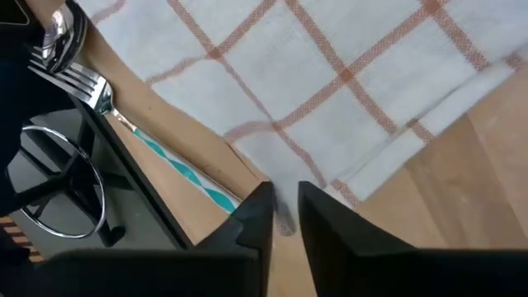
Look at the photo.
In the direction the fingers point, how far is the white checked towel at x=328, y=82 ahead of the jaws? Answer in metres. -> 0.087 m
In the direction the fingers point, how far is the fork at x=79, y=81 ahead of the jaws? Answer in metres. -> 0.118 m
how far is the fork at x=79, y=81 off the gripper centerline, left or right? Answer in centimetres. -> left 15.6 cm
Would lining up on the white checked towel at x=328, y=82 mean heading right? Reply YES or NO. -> YES
